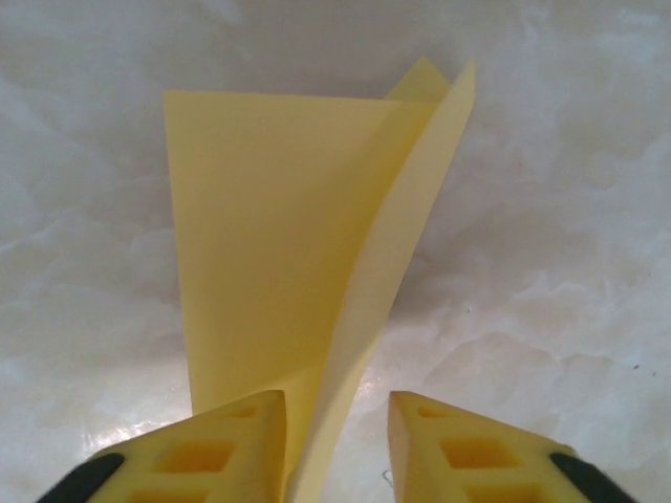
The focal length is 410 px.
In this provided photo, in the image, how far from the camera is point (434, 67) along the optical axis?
0.11 meters

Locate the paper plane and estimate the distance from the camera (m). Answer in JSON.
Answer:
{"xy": [283, 231], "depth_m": 0.110}

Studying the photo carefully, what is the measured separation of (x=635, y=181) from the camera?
0.12m

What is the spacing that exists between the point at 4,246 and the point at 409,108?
10.9 centimetres

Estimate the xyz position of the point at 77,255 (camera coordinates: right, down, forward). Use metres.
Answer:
(-0.066, 0.000, 0.105)

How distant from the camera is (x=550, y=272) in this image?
12.7cm

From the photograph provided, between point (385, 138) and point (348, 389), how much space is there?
7.3cm

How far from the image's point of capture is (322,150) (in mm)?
108

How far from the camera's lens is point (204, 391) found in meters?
0.12

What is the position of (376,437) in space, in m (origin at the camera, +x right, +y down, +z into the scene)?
(0.013, 0.057, 0.129)

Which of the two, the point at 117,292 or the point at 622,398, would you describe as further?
the point at 622,398

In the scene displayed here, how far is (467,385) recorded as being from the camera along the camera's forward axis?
0.428ft

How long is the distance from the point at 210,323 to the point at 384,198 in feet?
0.19

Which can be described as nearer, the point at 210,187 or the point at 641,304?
the point at 210,187

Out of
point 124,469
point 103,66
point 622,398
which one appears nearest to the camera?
point 124,469

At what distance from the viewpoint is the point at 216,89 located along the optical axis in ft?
0.34

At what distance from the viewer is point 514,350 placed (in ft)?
0.43

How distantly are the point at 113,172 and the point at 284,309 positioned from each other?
56 millimetres
